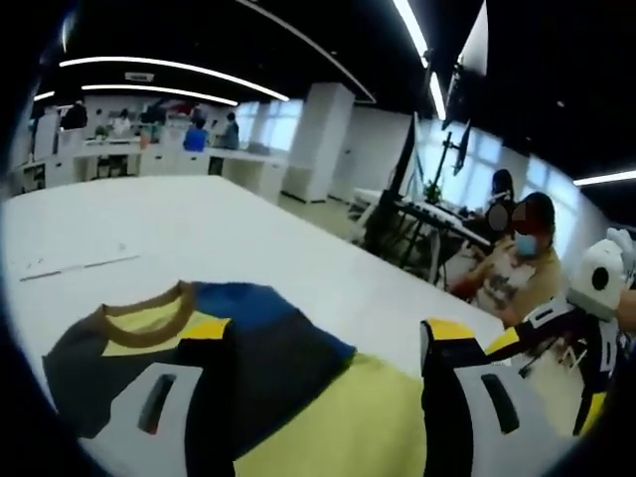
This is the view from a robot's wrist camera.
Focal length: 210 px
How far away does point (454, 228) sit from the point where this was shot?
Its depth is about 46.4 centimetres.
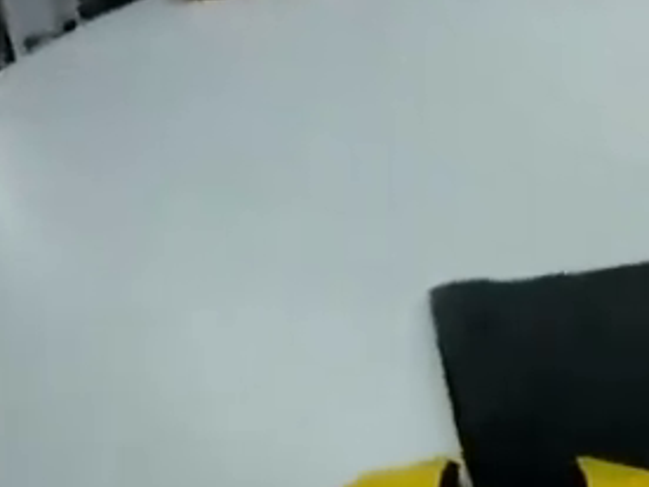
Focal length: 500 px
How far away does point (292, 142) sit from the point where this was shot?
Its depth is about 30.0 centimetres.
